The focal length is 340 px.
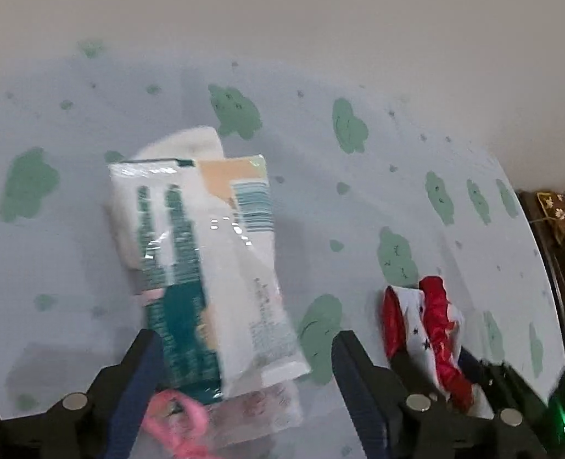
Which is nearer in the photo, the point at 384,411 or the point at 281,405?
the point at 384,411

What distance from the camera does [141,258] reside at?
154 mm

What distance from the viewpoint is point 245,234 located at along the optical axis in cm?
18.0

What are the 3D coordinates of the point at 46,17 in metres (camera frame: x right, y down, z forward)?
(-0.205, -0.199, 0.205)

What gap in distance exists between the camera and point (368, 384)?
0.270ft

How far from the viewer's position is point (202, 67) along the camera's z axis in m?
0.292

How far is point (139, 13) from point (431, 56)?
32.7 centimetres

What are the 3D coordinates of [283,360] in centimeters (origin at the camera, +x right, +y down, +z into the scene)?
(0.2, 7.3, 18.0)

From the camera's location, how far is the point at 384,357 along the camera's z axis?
9.23 inches

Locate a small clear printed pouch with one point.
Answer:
(263, 408)

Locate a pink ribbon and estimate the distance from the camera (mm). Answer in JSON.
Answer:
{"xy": [192, 430], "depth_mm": 151}

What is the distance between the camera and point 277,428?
18.2 centimetres

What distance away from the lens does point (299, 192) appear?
27.2 centimetres

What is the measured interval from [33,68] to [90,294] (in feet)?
0.748

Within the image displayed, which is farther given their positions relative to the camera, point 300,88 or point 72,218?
point 300,88

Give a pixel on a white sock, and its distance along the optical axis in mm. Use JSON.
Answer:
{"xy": [186, 145], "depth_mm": 189}

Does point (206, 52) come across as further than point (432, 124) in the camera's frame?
No

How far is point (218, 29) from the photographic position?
281mm

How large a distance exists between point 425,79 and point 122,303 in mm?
420

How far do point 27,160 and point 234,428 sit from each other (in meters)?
0.234
